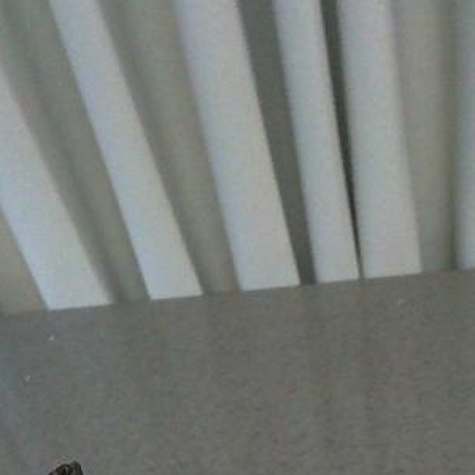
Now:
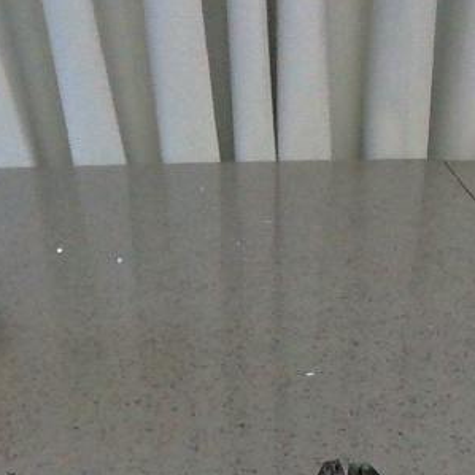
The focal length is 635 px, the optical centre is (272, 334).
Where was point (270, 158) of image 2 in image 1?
[354, 276]
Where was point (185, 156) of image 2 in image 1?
[262, 282]
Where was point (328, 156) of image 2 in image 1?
[417, 269]
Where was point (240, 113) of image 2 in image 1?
[318, 236]
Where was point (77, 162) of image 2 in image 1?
[153, 297]
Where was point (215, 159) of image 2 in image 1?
[295, 283]
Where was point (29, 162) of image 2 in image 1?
[106, 301]
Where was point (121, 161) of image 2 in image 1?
[197, 292]
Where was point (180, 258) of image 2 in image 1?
[263, 473]
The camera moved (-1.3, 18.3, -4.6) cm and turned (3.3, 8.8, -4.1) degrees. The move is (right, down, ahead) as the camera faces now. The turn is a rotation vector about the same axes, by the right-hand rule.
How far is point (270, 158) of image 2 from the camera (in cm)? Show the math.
In image 1: (354, 276)
Lens distortion: small
Corrected for the turn = (354, 276) rotated by (-3.3, -8.8, 4.1) degrees = (259, 316)
Disparity in y = 316 - 158 = 158 px
Pixels from centre = 316 - 334 = -18 px
Depth = (focal length · move down - pixels from centre · move ahead) / disparity = (635 · 18.3 - (-18) · (-4.6)) / 158 = (11620.5 - 82.8) / 158 = 11537.7 / 158 = 73.0 cm
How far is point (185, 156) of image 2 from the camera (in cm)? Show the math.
In image 1: (262, 282)
Lens distortion: small
Corrected for the turn = (262, 282) rotated by (-3.3, -8.8, 4.1) degrees = (166, 314)
Disparity in y = 314 - 156 = 158 px
Pixels from centre = 314 - 334 = -20 px
Depth = (focal length · move down - pixels from centre · move ahead) / disparity = (635 · 18.3 - (-20) · (-4.6)) / 158 = (11620.5 - 92) / 158 = 11528.5 / 158 = 73.0 cm
